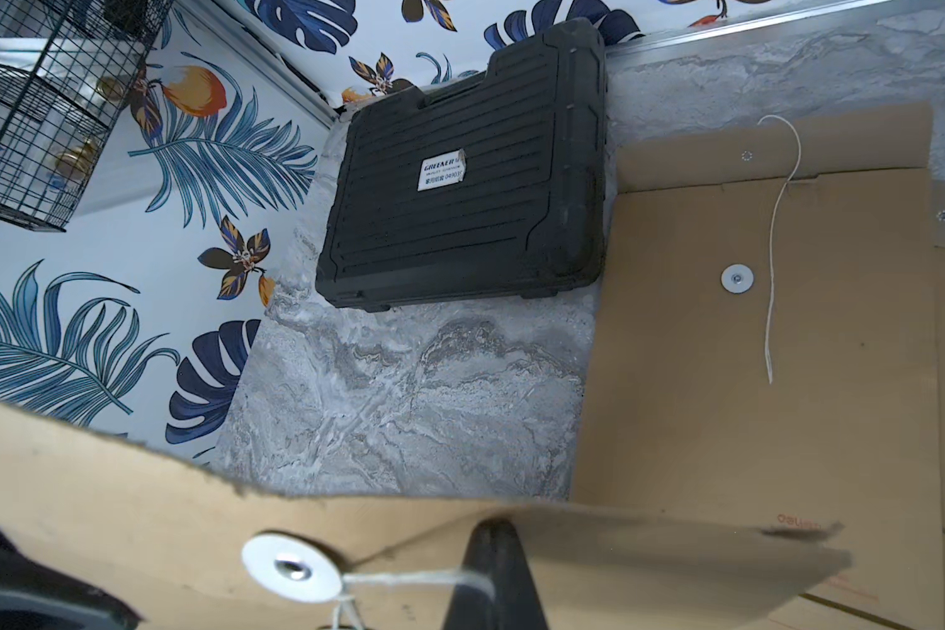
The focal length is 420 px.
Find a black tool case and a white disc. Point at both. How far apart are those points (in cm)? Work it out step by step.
Black tool case: at (501, 231), depth ≈ 41.9 cm
White disc: at (287, 564), depth ≈ 11.3 cm
Difference in the image plane ≈ 14.8 cm
Depth difference = 41.9 - 11.3 = 30.6 cm
Distance = sqrt(difference in the image plane^2 + depth difference^2) = sqrt(14.8^2 + 30.6^2) = 34.0 cm
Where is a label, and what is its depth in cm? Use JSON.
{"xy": [442, 168], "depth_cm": 48.7}
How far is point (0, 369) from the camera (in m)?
0.514
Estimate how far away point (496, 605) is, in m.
0.070
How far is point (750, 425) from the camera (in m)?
0.332
